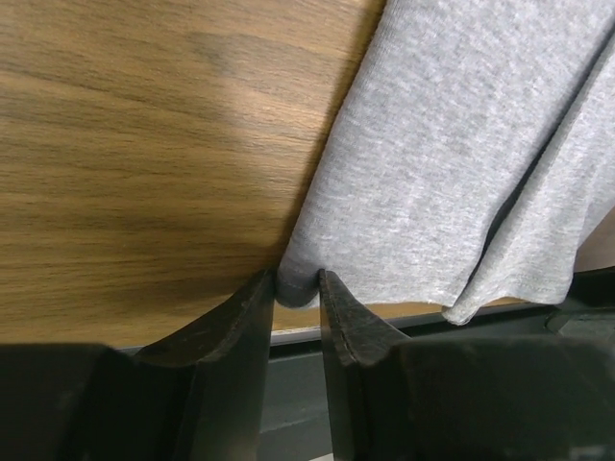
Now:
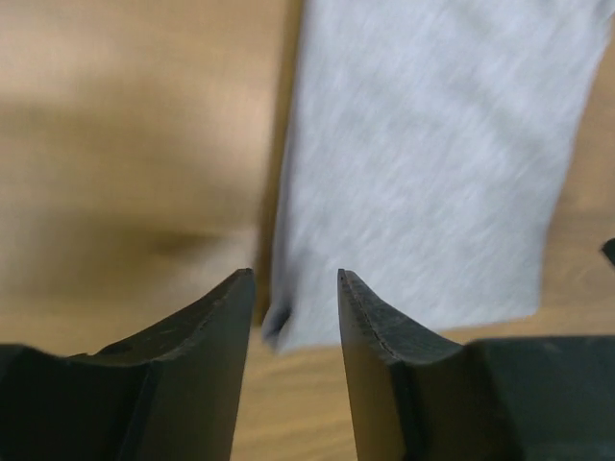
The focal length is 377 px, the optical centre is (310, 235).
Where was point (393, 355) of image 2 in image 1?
on the gripper
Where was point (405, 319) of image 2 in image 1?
on the gripper
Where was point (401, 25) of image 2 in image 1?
out of view
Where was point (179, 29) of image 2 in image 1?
out of view
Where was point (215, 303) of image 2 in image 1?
on the gripper
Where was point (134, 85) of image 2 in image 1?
out of view
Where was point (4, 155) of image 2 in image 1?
out of view
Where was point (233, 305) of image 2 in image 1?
on the gripper
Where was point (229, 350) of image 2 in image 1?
on the gripper
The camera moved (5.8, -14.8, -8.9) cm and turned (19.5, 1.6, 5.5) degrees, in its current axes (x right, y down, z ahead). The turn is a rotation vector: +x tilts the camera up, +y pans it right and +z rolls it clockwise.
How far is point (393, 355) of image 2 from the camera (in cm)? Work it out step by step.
Match in image 1: it moves with the camera, so can't triangulate
Depth by eye: about 6.4 cm
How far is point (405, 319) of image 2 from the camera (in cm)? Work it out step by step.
Match in image 1: it moves with the camera, so can't triangulate
Depth by eye: about 9.3 cm
